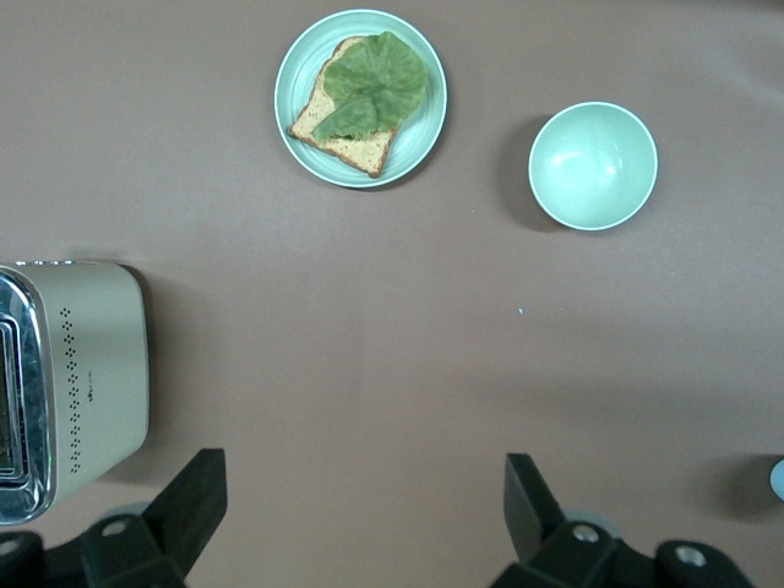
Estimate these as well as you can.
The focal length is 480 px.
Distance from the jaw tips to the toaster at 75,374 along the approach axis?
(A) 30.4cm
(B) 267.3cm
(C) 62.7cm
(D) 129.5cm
A

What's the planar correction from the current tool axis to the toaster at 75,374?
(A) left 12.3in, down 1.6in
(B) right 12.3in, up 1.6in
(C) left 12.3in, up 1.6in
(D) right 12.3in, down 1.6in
A

